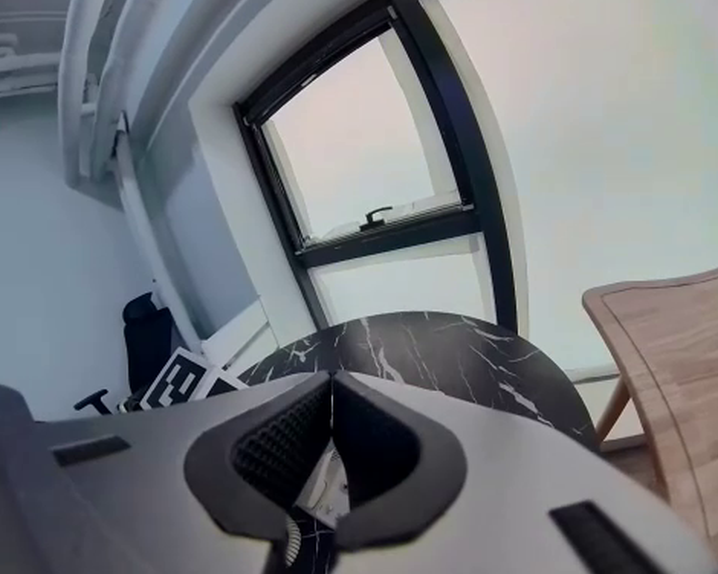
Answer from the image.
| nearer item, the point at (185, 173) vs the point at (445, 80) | point at (445, 80) |
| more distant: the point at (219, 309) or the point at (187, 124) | point at (219, 309) |
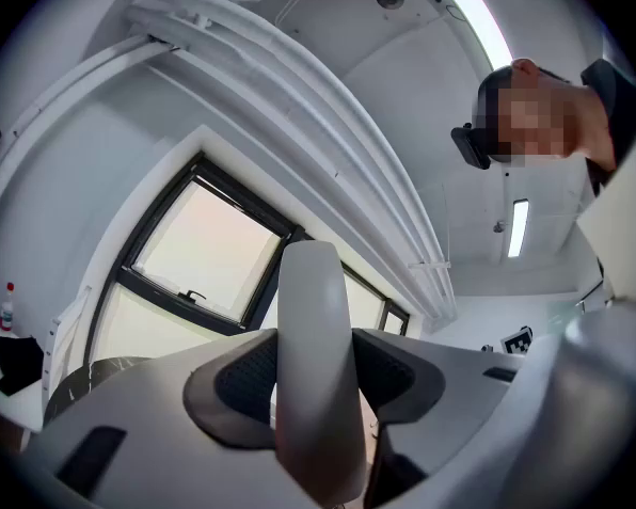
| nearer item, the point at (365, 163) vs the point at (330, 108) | point at (330, 108) |
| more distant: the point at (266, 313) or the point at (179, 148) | point at (266, 313) |
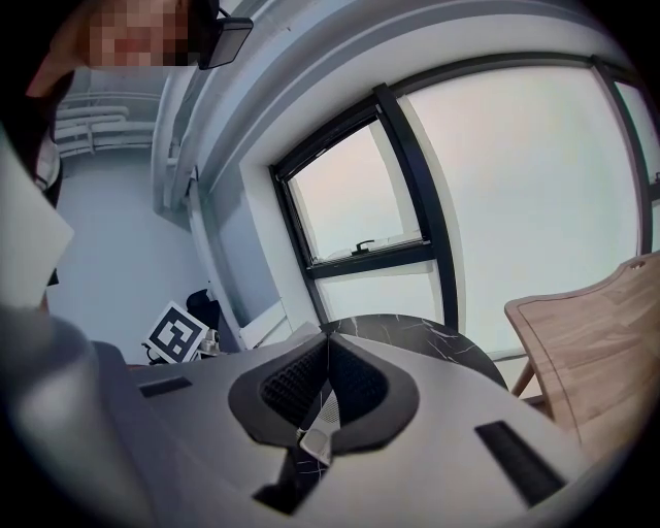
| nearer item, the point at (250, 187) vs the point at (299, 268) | point at (250, 187) |
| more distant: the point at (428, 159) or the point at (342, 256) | point at (342, 256) |
